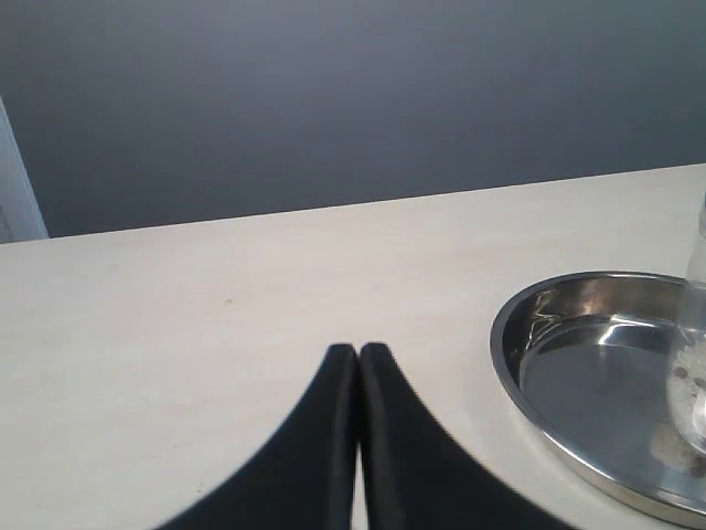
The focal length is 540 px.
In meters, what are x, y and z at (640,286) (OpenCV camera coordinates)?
(0.239, 0.038, 0.452)

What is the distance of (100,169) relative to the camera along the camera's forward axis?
37.55 inches

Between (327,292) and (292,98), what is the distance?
1.743ft

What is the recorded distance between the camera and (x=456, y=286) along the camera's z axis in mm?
529

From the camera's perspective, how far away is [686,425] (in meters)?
0.347

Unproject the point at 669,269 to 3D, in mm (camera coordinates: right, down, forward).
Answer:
(313, 29, 541)

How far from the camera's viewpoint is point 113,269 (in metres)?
0.588

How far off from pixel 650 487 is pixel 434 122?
0.821m

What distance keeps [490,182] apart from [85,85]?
29.89 inches

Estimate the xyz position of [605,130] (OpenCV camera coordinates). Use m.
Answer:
(0.511, -0.221, 1.102)

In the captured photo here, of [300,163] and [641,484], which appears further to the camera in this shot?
[300,163]

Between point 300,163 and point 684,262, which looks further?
point 300,163

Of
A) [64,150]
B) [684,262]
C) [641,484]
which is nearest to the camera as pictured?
[641,484]

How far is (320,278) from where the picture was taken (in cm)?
55.3

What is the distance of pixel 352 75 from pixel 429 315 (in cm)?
59.7

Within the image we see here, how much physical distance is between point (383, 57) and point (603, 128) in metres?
0.483

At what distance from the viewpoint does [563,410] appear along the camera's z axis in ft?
1.245

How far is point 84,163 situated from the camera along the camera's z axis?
94.5 cm

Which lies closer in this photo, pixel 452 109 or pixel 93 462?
pixel 93 462

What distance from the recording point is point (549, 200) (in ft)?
2.326

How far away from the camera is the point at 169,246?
63.5cm

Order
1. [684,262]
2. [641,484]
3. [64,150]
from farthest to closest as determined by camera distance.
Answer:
1. [64,150]
2. [684,262]
3. [641,484]

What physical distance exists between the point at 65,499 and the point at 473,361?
0.959 feet
